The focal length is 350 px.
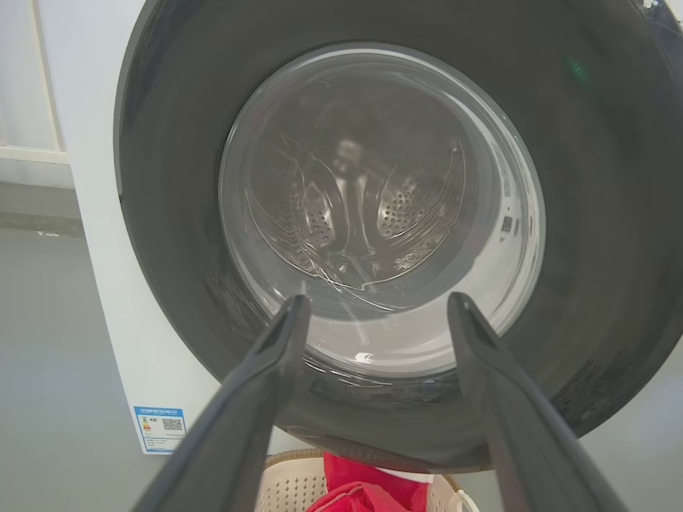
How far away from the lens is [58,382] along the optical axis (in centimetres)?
65.9

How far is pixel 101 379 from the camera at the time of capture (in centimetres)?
67.1

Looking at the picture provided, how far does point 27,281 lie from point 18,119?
0.405 metres

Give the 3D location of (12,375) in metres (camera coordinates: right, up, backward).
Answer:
(-0.597, -0.217, -0.663)

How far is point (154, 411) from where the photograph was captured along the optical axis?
49.5 cm

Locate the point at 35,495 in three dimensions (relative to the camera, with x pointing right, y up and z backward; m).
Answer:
(-0.419, -0.328, -0.492)

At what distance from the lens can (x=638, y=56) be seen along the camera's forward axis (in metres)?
0.155

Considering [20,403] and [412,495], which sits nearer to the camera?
[412,495]

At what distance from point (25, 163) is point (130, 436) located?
0.880 metres

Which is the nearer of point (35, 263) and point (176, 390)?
point (176, 390)

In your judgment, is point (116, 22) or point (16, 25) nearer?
point (116, 22)

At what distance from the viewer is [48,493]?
0.497m

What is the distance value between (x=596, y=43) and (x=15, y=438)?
851 millimetres

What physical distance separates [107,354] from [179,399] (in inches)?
13.44

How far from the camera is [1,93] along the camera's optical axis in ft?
2.808

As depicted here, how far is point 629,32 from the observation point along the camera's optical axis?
0.501ft

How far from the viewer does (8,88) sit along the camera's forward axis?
850 mm
